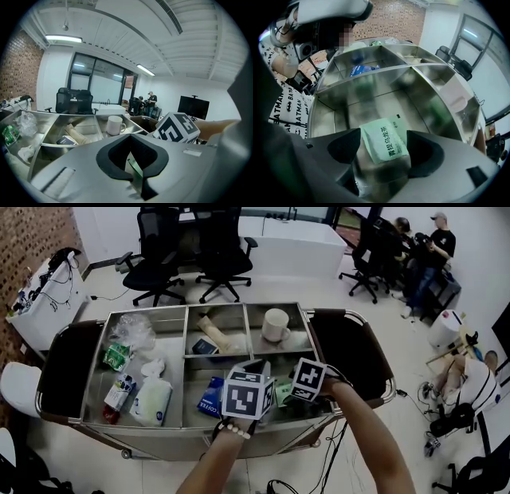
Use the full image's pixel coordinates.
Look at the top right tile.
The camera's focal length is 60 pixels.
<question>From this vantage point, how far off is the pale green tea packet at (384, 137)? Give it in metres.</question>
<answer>Its depth is about 0.111 metres.</answer>
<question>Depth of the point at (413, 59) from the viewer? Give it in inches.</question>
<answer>Roughly 11.7 inches.</answer>
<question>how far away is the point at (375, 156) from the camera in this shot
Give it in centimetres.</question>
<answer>9.6 centimetres, roughly.</answer>
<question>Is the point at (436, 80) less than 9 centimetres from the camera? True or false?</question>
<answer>False.</answer>
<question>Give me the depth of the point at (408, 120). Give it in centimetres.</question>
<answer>Estimated at 14.2 centimetres.</answer>
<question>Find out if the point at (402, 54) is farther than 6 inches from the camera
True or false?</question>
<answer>True.</answer>
